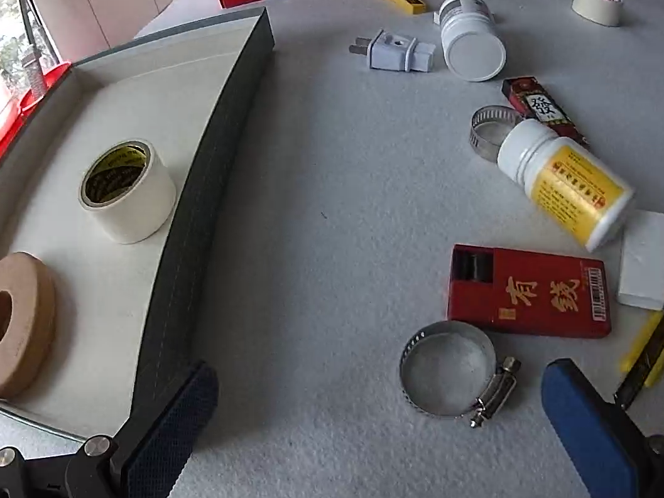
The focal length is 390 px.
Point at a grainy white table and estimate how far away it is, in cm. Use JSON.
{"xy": [325, 214], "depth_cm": 17.8}
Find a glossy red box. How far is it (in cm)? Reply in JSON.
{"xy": [526, 292], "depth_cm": 14.2}
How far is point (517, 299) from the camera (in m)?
0.141
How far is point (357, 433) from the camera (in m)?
0.128
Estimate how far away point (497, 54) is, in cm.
20.8
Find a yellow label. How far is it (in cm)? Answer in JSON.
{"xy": [567, 182], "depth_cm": 14.4}
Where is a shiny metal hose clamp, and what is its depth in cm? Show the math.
Location: (448, 369)
Opposite edges: (423, 412), (486, 335)
Size in the image = √((486 − 423)² + (412 − 335)²) = 99 px
Physical size ≈ 3.7 cm
Depth = focal length × physical size / size in the image = 390 × 3.7 / 99 = 14.6 cm
